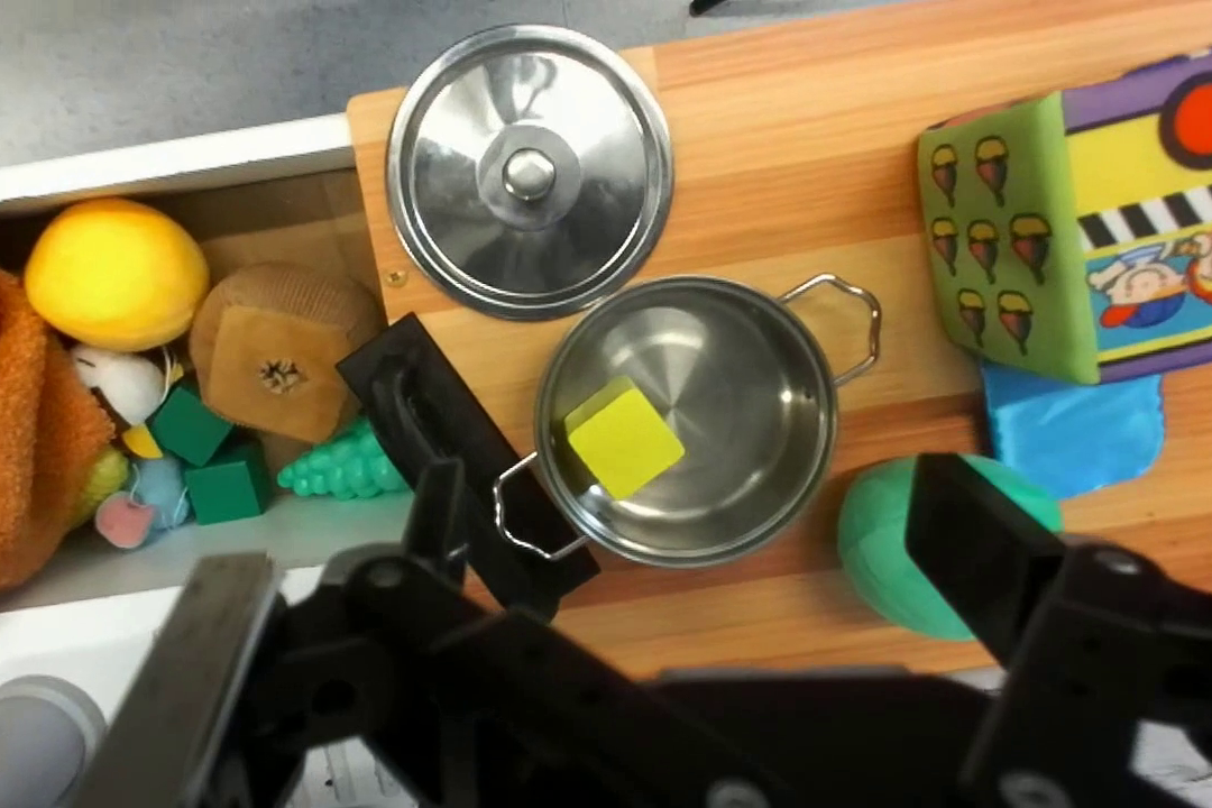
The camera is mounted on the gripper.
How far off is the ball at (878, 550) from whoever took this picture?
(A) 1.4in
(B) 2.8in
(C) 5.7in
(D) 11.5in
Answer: (D)
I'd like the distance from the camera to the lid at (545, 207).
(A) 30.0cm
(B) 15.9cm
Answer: (A)
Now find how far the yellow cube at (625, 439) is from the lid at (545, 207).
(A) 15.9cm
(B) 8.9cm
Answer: (B)
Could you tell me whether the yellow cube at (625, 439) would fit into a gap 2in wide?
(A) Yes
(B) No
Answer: (A)
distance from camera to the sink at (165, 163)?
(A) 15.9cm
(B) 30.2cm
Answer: (B)
